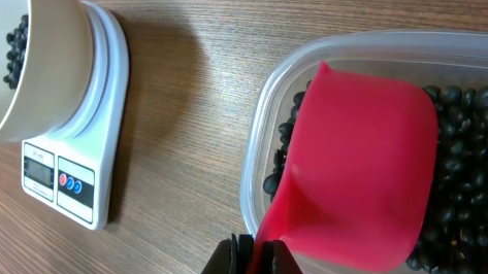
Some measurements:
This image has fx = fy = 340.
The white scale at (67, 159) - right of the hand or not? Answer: no
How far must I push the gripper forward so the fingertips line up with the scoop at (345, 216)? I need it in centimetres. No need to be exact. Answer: about 3 cm
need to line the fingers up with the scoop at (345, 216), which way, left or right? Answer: right
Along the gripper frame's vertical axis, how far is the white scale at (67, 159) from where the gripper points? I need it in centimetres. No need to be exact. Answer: 9 cm down
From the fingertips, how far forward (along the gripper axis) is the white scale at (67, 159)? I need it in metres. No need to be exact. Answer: about 0.22 m
